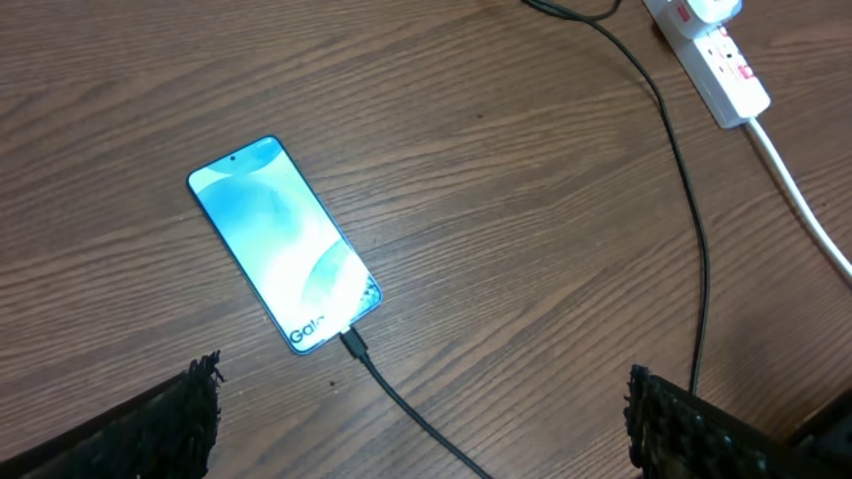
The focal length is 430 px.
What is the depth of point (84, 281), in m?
0.288
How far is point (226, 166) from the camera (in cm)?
32.2
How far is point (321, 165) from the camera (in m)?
0.350
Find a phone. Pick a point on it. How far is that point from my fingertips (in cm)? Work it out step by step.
Where the fingertips would meet: at (422, 393), depth ≈ 9.5 cm
Phone: at (312, 281), depth ≈ 31.6 cm
Forward = object depth - fingertip depth = 31.6 - 9.5 = 22.1 cm
Right of the fingertips ≈ -8.3 cm
Down from the fingertips ≈ -0.4 cm
Total distance = √(forward² + right² + down²) = √(22.1² + (-8.3)² + (-0.4)²) = 23.6 cm
